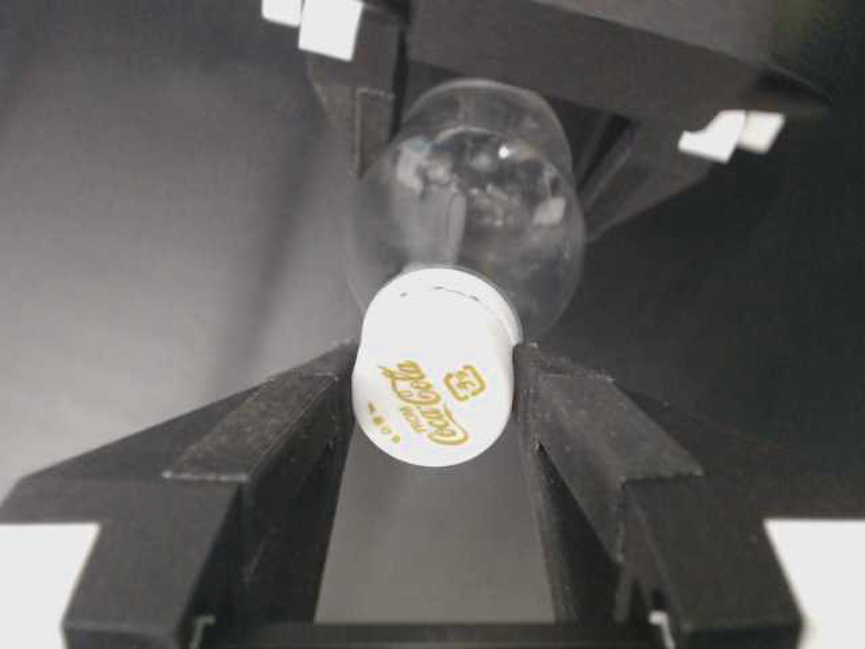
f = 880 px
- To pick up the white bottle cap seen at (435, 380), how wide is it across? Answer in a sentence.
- My estimate is 2.8 cm.
